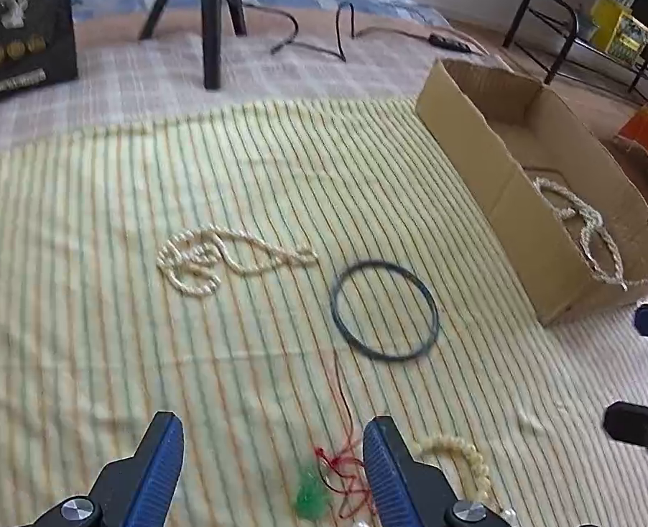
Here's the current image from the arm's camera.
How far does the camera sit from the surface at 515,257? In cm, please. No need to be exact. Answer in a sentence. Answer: The surface at 515,257 is at a depth of 32 centimetres.
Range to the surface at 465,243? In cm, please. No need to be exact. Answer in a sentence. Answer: In this image, the depth of the surface at 465,243 is roughly 32 centimetres.
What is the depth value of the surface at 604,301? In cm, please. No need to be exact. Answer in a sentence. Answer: The depth of the surface at 604,301 is 28 centimetres.
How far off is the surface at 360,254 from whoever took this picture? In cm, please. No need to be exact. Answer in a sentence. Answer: The surface at 360,254 is at a depth of 29 centimetres.
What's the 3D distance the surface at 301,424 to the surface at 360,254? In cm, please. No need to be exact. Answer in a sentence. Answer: The surface at 360,254 lies at a distance from the surface at 301,424 of about 12 centimetres.
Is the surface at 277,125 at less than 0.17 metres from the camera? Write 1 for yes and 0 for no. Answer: 0
